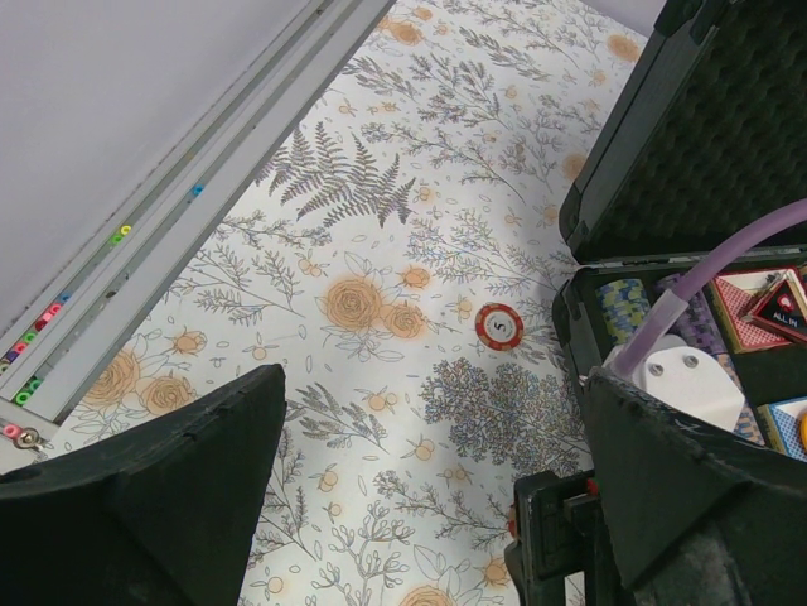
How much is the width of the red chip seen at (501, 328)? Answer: Maybe 3.9 cm.
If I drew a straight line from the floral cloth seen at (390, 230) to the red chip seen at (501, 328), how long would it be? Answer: ~12.1 cm
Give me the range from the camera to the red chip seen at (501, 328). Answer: About 43.4 cm from the camera.
